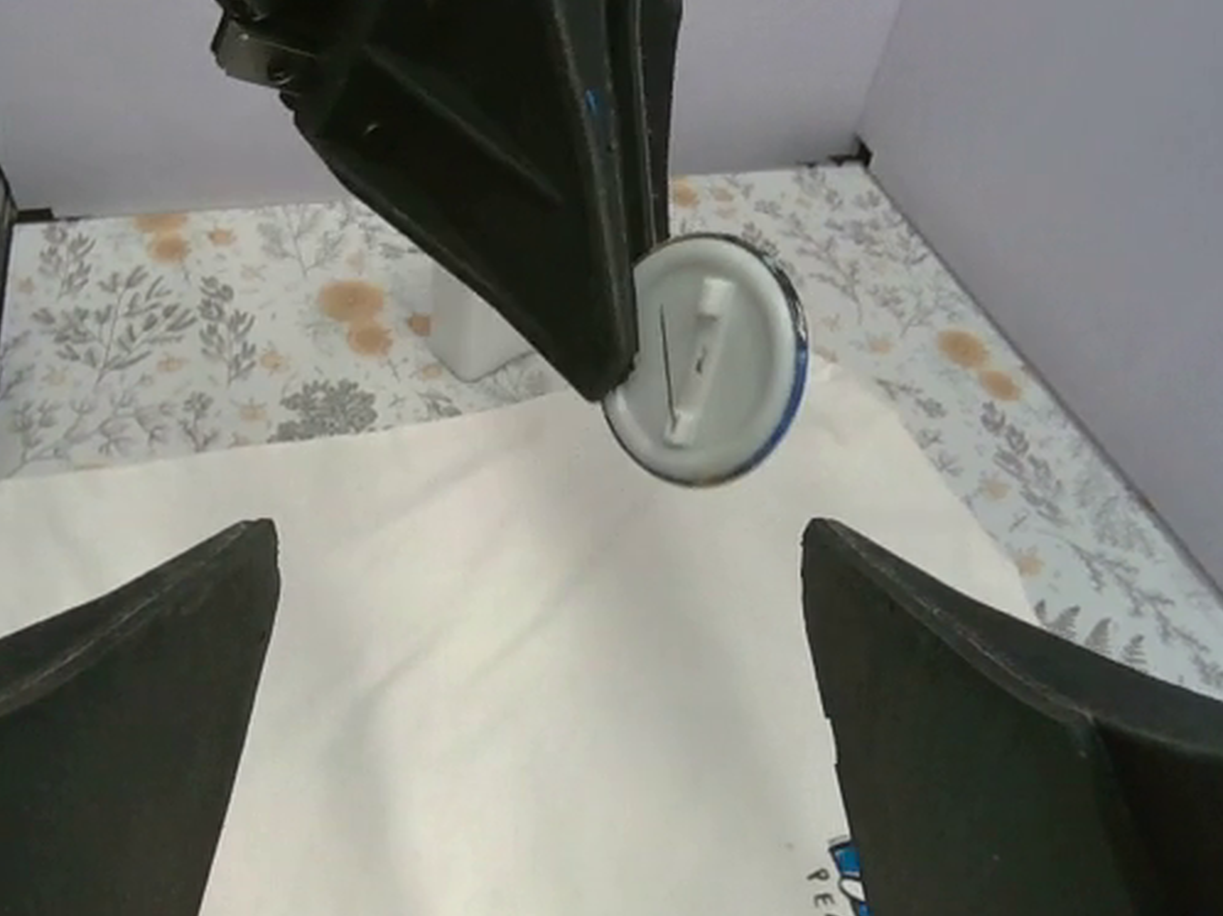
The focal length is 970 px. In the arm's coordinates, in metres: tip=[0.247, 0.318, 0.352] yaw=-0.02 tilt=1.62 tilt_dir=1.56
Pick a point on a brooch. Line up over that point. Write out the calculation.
Brooch: at (706, 394)
Going straight down, the gripper lands: below the image
Gap right in the image ≈ 0.028 m
Gap up in the image ≈ 0.031 m
Image right, in the arm's axes = (cos(yaw), sin(yaw)) = (cos(-0.02), sin(-0.02)) = (1.000, -0.020)
Image up, in the arm's axes = (-sin(yaw), cos(yaw)) = (0.020, 1.000)
Move = gap right * image right + gap up * image up = 0.028 * (1.000, -0.020) + 0.031 * (0.020, 1.000) = (0.029, 0.030) m
Goal = tip + move = (0.247, 0.318) + (0.029, 0.030) = (0.276, 0.348) m
Length of the move = sqrt(0.029^2 + 0.030^2) = 0.042 m
Lined up to begin with (within 0.02 m)? 0.042 >= 0.02, so no
